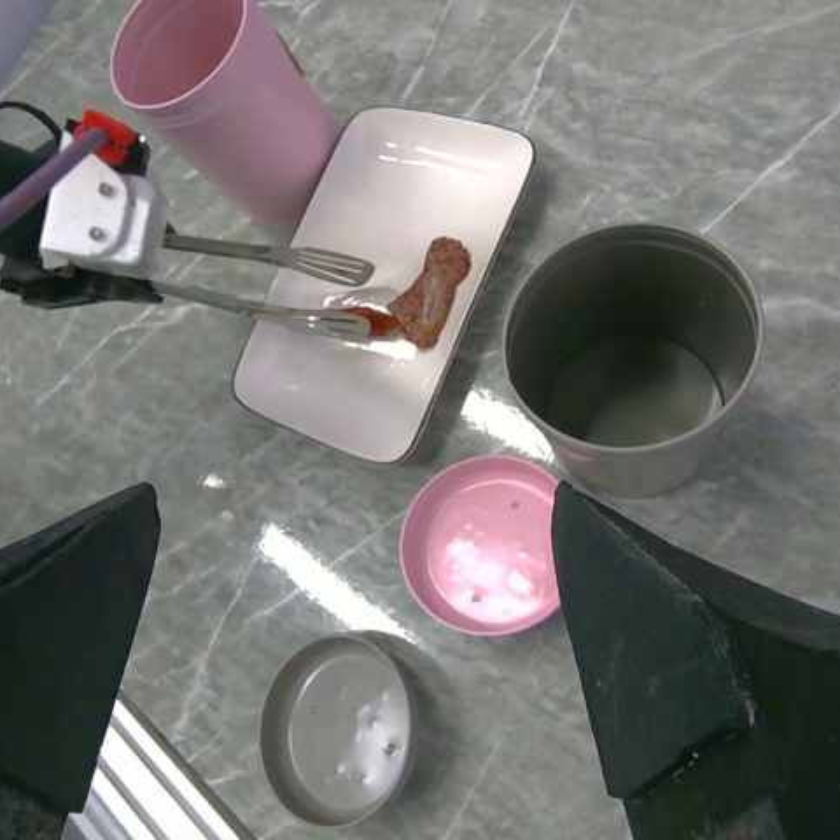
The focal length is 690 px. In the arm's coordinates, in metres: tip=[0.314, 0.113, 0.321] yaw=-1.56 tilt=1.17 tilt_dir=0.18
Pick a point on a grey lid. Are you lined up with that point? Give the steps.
Grey lid: at (336, 718)
Spot straight below the gripper: (553, 567)
Gap right in the picture ≈ -0.143 m
Gap up in the picture ≈ -0.095 m
Picture right, in the arm's axes = (cos(yaw), sin(yaw)) = (cos(-1.56), sin(-1.56)) = (0.011, -1.000)
Picture up, in the arm's axes = (-sin(yaw), cos(yaw)) = (1.000, 0.011)
Move = gap right · picture right + gap up · picture up = -0.143 · (0.011, -1.000) + (-0.095) · (1.000, 0.011) = (-0.097, 0.142) m
New position = tip + move = (0.314, 0.113) + (-0.097, 0.142) = (0.217, 0.255) m
Distance to move = √((-0.097)² + 0.142²) = 0.172 m
Lined up (within 0.02 m)? 0.172 ≥ 0.02, so no
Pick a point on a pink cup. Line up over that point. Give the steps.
Pink cup: at (216, 100)
Spot straight below the gripper: (553, 567)
Gap right in the picture ≈ -0.167 m
Gap up in the picture ≈ 0.280 m
Picture right, in the arm's axes = (cos(yaw), sin(yaw)) = (cos(-1.56), sin(-1.56)) = (0.011, -1.000)
Picture up, in the arm's axes = (-sin(yaw), cos(yaw)) = (1.000, 0.011)
Move = gap right · picture right + gap up · picture up = -0.167 · (0.011, -1.000) + 0.280 · (1.000, 0.011) = (0.278, 0.170) m
New position = tip + move = (0.314, 0.113) + (0.278, 0.170) = (0.592, 0.283) m
Distance to move = √(0.278² + 0.170²) = 0.326 m
Lined up already (within 0.02 m)? 0.326 ≥ 0.02, so no
